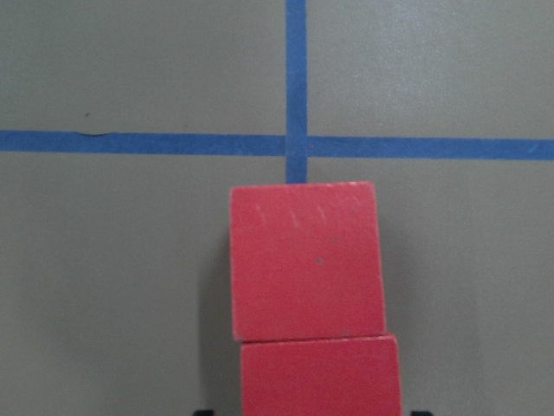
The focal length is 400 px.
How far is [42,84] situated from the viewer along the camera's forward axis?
192mm

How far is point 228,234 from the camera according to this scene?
18.4 cm

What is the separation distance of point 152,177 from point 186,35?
2.79 inches

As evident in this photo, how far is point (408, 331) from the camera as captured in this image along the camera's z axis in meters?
0.178

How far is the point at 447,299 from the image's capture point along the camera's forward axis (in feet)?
0.590

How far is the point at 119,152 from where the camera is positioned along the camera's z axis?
0.617 feet

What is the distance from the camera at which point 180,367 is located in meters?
0.177

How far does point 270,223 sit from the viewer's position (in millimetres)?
135

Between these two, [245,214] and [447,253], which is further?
[447,253]

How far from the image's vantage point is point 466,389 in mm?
176

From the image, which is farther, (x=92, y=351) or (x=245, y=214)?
(x=92, y=351)

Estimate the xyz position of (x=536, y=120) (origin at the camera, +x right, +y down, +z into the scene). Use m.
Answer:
(0.123, -0.041, 0.189)

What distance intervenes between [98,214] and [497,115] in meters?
0.193

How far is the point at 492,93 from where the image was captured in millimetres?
190

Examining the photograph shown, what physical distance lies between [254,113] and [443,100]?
0.090 metres

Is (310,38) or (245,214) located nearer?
(245,214)

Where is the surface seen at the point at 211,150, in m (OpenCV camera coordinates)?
(-0.031, -0.026, 0.188)

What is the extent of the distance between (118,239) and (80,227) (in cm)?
1.9

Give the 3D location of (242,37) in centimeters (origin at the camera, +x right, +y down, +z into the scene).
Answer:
(-1.7, -8.2, 19.4)

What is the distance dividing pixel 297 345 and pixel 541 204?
0.136 metres

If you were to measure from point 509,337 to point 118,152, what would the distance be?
19.8 cm
